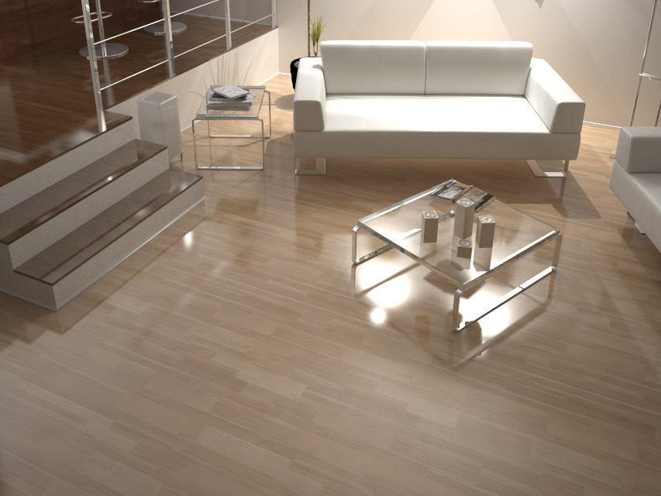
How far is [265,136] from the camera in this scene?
16.2 feet

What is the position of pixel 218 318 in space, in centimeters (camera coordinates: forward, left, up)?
(323, 52, -32)

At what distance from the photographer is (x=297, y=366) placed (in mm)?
2982

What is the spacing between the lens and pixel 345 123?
4194 mm

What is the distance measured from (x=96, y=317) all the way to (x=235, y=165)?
5.40 feet

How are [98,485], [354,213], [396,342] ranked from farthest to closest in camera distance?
[354,213]
[396,342]
[98,485]

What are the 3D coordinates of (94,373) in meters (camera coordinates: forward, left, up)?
(2.93, 0.98, -0.51)

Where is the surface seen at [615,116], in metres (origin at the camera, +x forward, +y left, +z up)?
(5.11, -2.17, 0.99)

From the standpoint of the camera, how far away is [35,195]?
3569mm

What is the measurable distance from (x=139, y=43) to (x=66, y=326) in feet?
10.1

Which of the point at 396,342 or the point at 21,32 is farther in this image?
the point at 21,32

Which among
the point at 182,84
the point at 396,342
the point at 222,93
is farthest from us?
the point at 182,84

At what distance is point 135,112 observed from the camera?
4504 millimetres

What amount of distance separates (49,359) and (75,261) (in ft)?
1.75

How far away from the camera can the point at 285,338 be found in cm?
313

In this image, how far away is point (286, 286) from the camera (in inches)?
136

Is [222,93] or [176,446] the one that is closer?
[176,446]

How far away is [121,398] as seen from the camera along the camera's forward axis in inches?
111

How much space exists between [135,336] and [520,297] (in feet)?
5.95

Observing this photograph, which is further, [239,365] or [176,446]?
[239,365]

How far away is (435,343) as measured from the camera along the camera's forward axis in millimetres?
3109

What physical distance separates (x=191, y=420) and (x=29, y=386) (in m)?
0.71

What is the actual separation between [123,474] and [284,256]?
1.43m
